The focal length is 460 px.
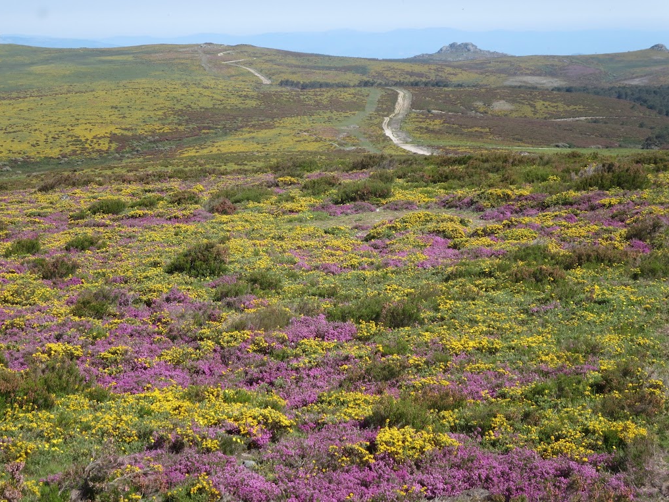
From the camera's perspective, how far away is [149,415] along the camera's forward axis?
9227 millimetres

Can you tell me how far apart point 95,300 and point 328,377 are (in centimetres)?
845

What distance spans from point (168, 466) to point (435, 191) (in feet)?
81.1

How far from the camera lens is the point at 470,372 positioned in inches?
425

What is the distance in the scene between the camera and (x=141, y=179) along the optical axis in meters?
40.1

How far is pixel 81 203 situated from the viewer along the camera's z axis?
30477 mm

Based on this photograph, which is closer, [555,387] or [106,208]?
[555,387]

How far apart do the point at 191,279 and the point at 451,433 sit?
11372 mm

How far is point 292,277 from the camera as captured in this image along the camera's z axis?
681 inches

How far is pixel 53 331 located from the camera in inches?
502

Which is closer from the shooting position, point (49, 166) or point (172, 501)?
point (172, 501)

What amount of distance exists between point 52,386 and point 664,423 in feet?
40.0

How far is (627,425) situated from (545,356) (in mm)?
2823

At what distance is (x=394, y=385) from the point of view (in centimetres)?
1063

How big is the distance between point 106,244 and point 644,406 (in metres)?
20.8

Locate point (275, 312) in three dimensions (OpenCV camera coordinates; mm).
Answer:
(-1766, 1845, 13923)

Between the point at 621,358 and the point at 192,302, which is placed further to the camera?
the point at 192,302

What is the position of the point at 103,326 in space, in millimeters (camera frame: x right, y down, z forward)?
(-6669, 2164, 13301)

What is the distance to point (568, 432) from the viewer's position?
833 cm

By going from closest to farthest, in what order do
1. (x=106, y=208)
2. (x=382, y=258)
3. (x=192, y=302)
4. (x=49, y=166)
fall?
(x=192, y=302) < (x=382, y=258) < (x=106, y=208) < (x=49, y=166)

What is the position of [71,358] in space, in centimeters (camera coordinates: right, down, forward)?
(-655, 268, 1146)

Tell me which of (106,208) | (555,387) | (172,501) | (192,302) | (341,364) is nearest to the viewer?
(172,501)

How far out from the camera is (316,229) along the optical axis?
23.1 metres
